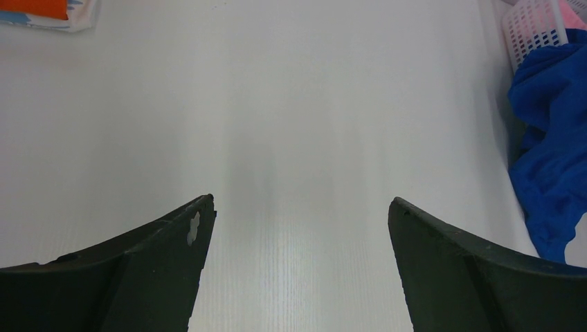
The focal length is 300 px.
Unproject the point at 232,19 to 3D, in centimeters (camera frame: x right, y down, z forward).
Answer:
(-7.9, -17.5, 35.5)

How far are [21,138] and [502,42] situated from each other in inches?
30.56

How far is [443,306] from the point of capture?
0.091 m

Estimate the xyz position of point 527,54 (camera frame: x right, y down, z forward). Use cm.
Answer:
(39.4, -19.1, 50.8)

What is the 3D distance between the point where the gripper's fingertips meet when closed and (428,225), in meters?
0.065

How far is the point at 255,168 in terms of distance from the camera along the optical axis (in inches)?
12.85

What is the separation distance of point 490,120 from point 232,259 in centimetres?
49.9

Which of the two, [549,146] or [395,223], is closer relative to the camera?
[395,223]

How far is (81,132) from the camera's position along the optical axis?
26.6 centimetres

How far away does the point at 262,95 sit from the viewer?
1.146 ft

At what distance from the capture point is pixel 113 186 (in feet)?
0.878

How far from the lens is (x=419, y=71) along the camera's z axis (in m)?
0.475

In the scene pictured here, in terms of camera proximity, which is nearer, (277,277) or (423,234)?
(423,234)

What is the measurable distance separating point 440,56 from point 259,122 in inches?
14.11

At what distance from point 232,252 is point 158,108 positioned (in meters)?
0.161

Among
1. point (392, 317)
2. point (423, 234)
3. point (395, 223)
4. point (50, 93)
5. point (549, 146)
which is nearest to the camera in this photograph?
point (423, 234)

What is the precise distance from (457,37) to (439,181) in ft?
0.938

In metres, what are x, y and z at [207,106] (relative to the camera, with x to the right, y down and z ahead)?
(-0.098, -0.064, 0.320)

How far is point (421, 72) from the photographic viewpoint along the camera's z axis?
1.561 feet

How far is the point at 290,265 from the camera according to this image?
32.0cm

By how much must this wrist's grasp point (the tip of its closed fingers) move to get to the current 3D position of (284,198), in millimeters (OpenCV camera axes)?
(-15, 17, 184)

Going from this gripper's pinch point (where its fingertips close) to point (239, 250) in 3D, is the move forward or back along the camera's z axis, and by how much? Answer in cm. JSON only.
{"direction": "forward", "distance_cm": 15.2}

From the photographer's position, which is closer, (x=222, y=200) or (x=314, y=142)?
(x=222, y=200)

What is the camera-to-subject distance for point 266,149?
337 mm

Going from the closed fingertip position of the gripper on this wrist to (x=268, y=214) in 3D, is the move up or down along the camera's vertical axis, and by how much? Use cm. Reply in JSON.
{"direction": "down", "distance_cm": 3.3}

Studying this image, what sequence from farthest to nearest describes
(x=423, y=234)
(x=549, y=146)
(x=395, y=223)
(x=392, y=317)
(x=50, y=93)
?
(x=549, y=146)
(x=392, y=317)
(x=50, y=93)
(x=395, y=223)
(x=423, y=234)

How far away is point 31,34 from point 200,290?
0.279 meters
